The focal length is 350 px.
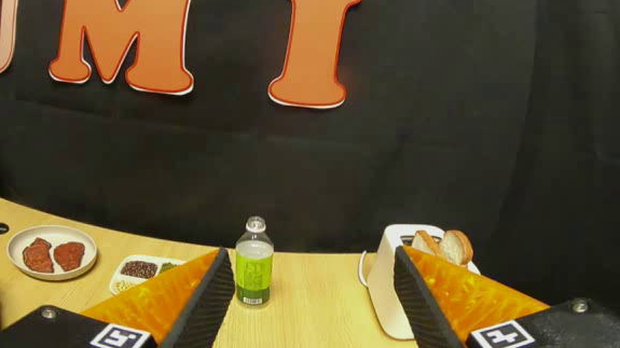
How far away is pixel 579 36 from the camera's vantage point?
618mm

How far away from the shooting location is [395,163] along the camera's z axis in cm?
80.2

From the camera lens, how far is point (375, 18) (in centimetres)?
66.3

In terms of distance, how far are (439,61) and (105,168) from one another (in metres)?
0.84

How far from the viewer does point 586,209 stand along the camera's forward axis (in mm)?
625

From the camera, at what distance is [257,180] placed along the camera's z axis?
2.572 ft

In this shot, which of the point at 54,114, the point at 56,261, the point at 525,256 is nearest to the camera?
the point at 56,261

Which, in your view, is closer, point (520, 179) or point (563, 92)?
point (563, 92)

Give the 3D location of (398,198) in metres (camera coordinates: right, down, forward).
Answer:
(0.217, 0.076, 0.842)

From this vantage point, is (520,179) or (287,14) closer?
(287,14)

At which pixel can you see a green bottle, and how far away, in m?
[253,264], 0.555 m

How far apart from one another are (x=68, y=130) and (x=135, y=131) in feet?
0.61

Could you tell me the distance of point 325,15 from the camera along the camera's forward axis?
0.64 meters

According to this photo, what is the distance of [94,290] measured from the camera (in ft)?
1.81

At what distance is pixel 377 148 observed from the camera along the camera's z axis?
782 millimetres

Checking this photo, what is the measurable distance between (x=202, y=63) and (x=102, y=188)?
0.44 metres

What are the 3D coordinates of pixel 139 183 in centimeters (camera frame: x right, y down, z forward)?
(-40.3, 4.4, 76.1)

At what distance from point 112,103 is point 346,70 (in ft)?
1.73
